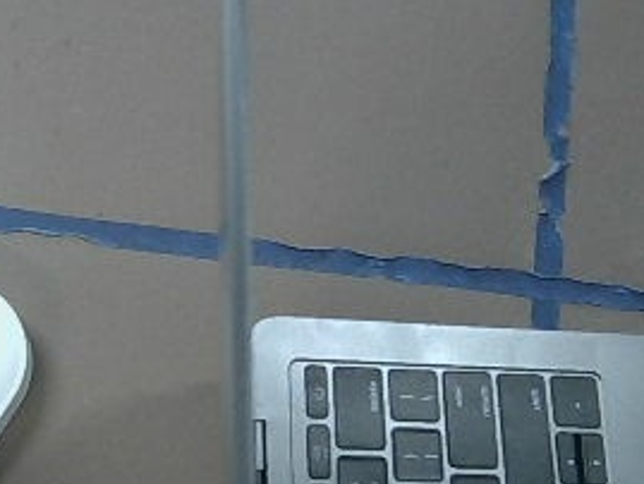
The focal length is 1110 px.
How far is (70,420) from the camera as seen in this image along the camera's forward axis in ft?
1.237

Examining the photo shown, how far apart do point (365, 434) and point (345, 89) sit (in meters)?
0.133

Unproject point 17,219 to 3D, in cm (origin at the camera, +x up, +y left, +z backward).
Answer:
(0.9, 11.1, -40.0)

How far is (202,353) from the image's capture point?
391mm

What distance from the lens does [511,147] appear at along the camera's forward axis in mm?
431

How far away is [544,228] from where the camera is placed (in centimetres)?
42.1

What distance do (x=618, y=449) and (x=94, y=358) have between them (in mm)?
183

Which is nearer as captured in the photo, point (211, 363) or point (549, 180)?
point (211, 363)

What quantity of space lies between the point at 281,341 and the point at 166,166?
8.0 cm

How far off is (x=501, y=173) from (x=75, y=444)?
0.184m

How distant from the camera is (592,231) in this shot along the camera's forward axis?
1.389 ft

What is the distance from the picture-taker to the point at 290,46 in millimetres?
436

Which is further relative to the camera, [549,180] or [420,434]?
[549,180]

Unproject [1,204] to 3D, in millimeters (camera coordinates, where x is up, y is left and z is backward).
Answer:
(14, 117, -401)

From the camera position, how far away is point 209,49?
17.02 inches

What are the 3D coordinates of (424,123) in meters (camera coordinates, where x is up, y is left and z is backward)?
(0.044, -0.037, -0.431)

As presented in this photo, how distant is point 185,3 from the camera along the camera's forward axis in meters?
0.437

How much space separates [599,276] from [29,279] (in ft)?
0.671

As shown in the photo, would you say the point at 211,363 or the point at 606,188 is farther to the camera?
the point at 606,188

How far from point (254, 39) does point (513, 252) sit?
126 millimetres

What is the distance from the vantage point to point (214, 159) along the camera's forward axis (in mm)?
417
